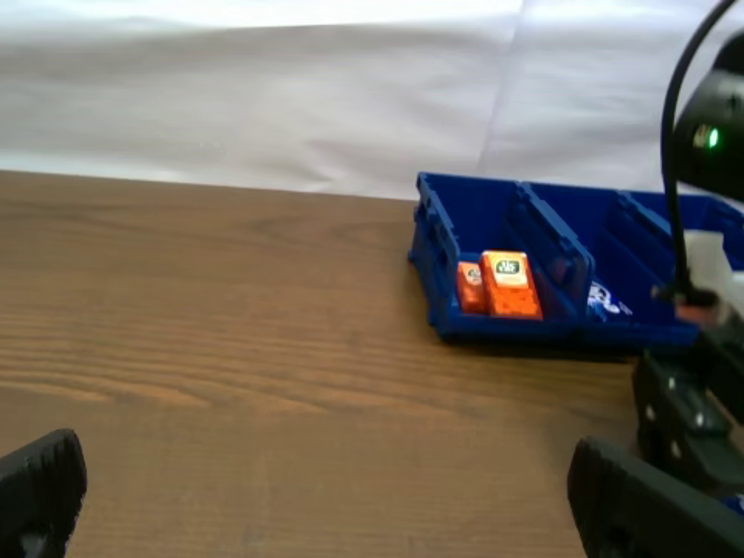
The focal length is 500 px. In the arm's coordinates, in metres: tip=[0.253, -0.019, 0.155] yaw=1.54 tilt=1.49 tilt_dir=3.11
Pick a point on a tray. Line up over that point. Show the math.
Tray: at (453, 310)
Going straight down, the gripper lands: below the image
Offset right in the image ≈ 0.094 m
Offset up in the image ≈ 0.236 m
Image right, in the arm's axes = (cos(yaw), sin(yaw)) = (cos(1.54), sin(1.54)) = (0.031, 1.000)
Image up, in the arm's axes = (-sin(yaw), cos(yaw)) = (-1.000, 0.031)
Move = offset right × image right + offset up × image up = 0.094 × (0.031, 1.000) + 0.236 × (-1.000, 0.031) = (-0.233, 0.101) m
Goal = tip + move = (0.253, -0.019) + (-0.233, 0.101) = (0.020, 0.082) m
Distance to move = √((-0.233)² + 0.101²) = 0.254 m
Lined up before the move (within 0.02 m)? 0.254 ≥ 0.02, so no
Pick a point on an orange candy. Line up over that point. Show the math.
Orange candy: at (504, 285)
Going straight down, the gripper lands: below the image
Offset right in the image ≈ 0.138 m
Offset up in the image ≈ 0.272 m
Image right, in the arm's axes = (cos(yaw), sin(yaw)) = (cos(1.54), sin(1.54)) = (0.031, 1.000)
Image up, in the arm's axes = (-sin(yaw), cos(yaw)) = (-1.000, 0.031)
Move = offset right × image right + offset up × image up = 0.138 × (0.031, 1.000) + 0.272 × (-1.000, 0.031) = (-0.268, 0.146) m
Goal = tip + move = (0.253, -0.019) + (-0.268, 0.146) = (-0.015, 0.127) m
Distance to move = √((-0.268)² + 0.146²) = 0.305 m
Lined up before the move (within 0.02 m)? 0.305 ≥ 0.02, so no
